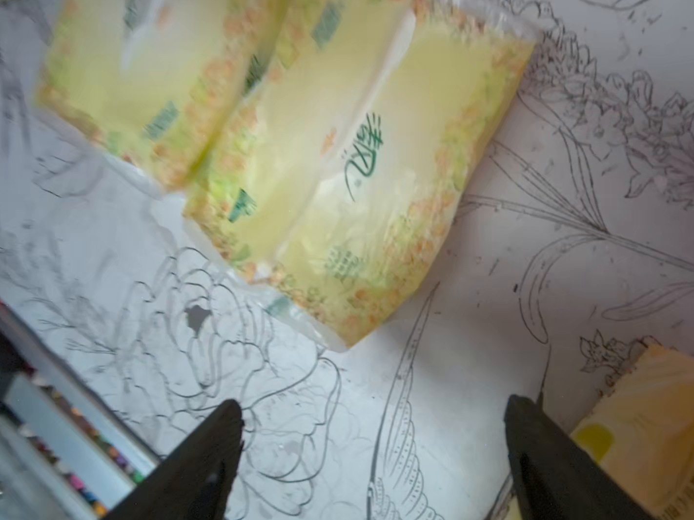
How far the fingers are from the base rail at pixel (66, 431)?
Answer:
Close to 21.7 centimetres.
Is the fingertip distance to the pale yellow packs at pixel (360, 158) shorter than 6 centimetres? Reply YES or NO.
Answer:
NO.
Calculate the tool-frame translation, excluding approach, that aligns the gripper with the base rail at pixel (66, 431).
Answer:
To line the gripper up with the base rail at pixel (66, 431) in its own frame, it should move 18.4 centimetres left and 9.8 centimetres down.
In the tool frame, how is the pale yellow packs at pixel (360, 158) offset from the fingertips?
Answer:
It's 0.6 centimetres left, 5.4 centimetres up and 6.4 centimetres forward.
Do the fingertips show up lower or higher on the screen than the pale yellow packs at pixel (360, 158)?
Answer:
The fingertips are lower in the picture.
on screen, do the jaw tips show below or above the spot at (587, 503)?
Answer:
The jaw tips appear above the spot at (587, 503) in the image.
